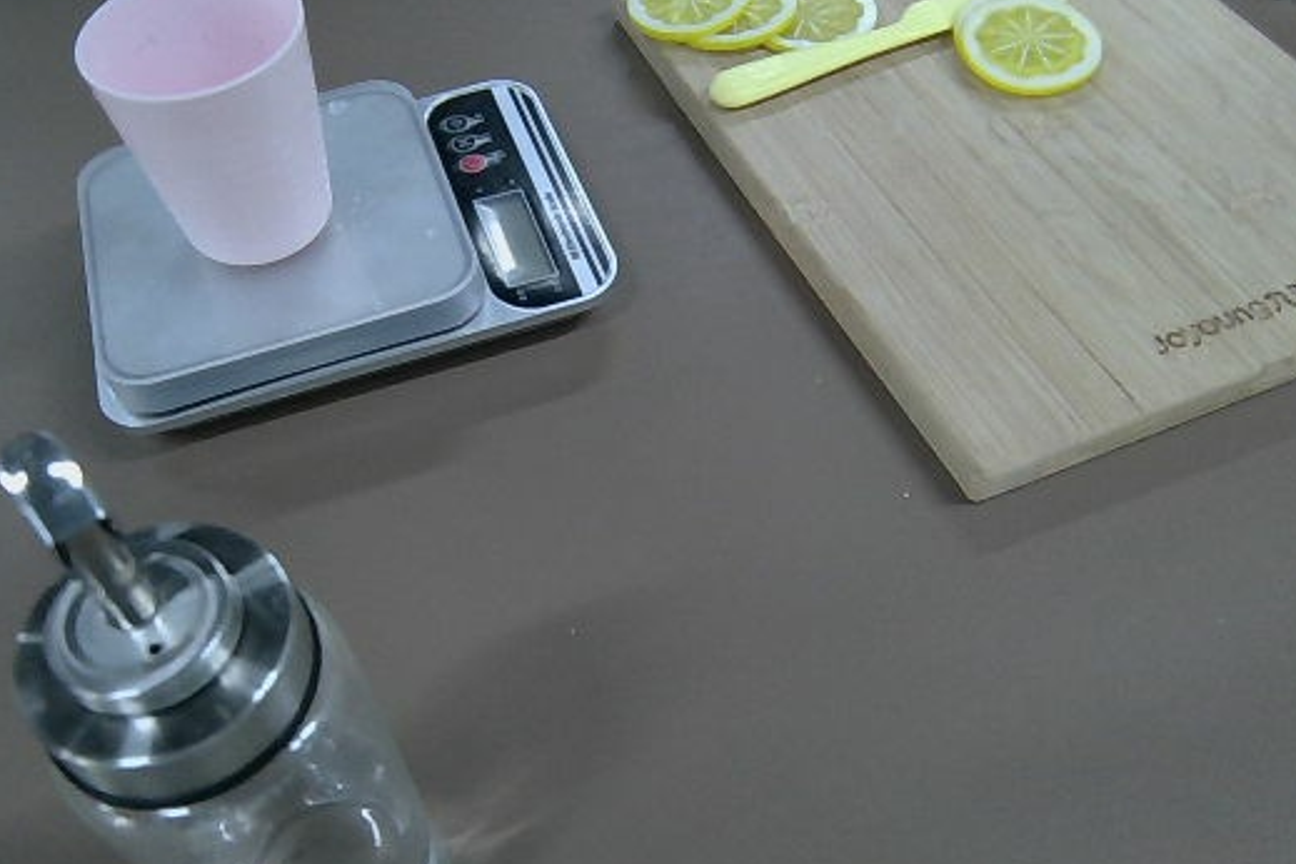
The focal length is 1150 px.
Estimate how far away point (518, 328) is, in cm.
44.2
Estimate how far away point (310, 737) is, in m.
0.22
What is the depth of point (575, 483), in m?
0.42
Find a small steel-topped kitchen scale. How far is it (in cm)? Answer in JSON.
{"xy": [463, 238], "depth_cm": 44.1}
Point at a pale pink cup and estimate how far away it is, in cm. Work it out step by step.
Position in the image: (191, 58)
Opposite edges: (142, 164), (308, 58)
Size in pixels = √((308 − 142)² + (164 − 58)²) = 197 px
True size ≈ 6.7 cm
Distance = focal length × true size ÷ size in pixels = 1150 × 6.7 ÷ 197 = 39.1 cm
